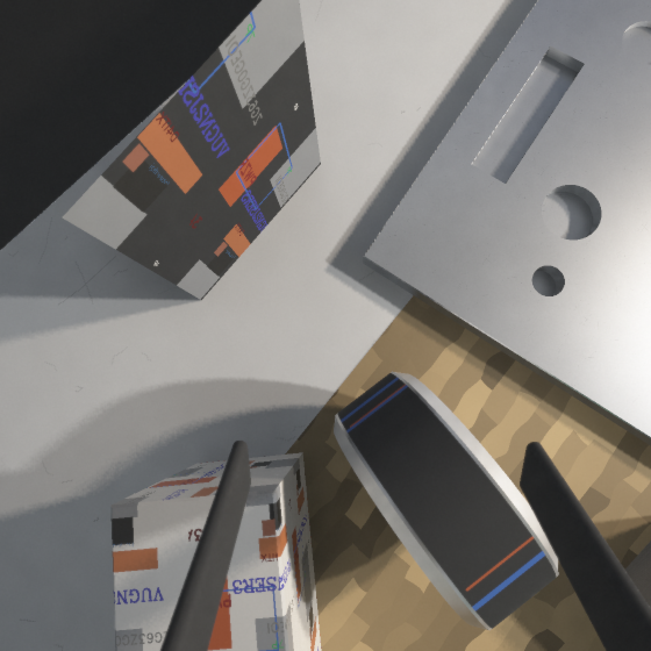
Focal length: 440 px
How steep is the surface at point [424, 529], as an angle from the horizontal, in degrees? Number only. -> 5
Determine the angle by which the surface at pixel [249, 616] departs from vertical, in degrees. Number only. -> 90
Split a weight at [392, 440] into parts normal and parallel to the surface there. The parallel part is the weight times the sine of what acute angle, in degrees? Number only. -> 40
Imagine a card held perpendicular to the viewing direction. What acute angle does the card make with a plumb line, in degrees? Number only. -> 81
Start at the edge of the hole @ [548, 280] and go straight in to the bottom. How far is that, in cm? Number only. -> 1
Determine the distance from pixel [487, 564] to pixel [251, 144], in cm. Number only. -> 16
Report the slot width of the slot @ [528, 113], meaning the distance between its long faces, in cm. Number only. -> 2
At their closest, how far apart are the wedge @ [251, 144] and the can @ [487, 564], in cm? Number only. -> 9
